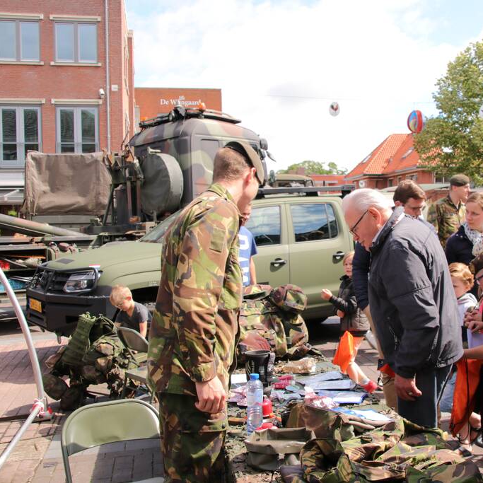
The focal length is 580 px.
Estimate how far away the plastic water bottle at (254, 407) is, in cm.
332.2
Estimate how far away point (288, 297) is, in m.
5.46
